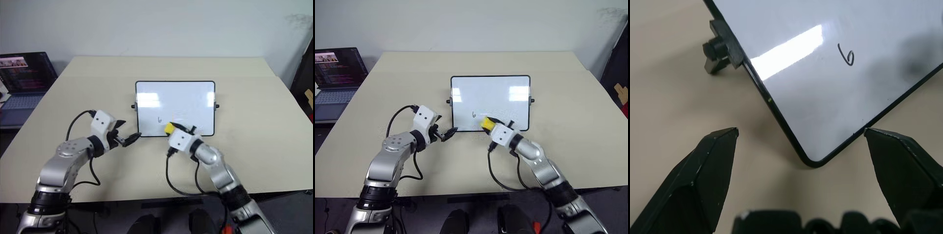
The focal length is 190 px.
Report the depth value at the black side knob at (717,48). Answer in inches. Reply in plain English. Close to 4.6 inches.
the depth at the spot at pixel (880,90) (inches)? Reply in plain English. About 6.2 inches.
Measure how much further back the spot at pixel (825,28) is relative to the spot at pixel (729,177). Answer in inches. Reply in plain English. The spot at pixel (825,28) sits 2.0 inches further back.
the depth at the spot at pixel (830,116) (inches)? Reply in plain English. About 5.4 inches from the camera.
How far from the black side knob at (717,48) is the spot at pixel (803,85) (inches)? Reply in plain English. 2.3 inches
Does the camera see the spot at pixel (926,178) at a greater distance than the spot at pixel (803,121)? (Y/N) N
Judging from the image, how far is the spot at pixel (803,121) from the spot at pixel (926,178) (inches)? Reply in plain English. 3.1 inches
